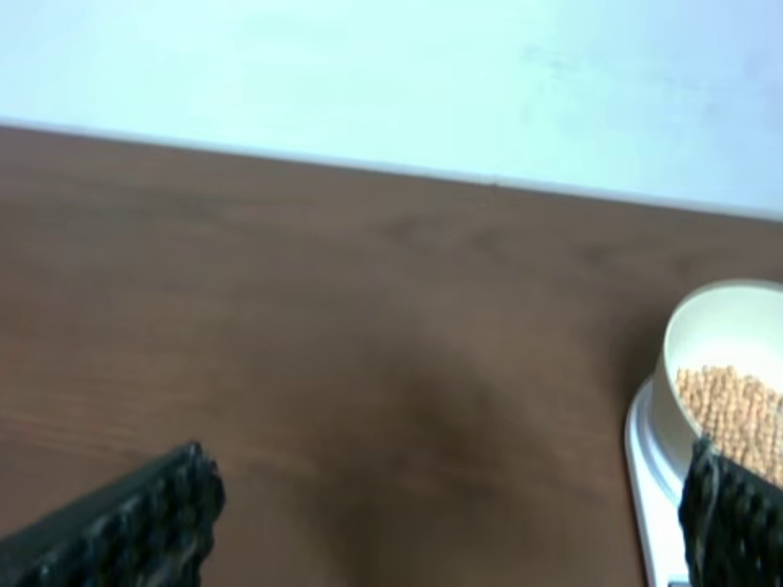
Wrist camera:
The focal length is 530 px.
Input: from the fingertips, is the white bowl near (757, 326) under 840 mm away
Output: yes
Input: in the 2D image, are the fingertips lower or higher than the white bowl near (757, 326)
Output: lower
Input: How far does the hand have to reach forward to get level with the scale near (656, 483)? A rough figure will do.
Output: 184 mm
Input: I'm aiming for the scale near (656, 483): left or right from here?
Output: right
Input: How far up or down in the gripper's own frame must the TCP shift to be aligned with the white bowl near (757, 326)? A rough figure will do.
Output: 115 mm down
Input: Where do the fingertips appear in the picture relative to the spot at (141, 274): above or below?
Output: below
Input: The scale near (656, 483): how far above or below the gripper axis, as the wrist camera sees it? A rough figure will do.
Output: 189 mm down
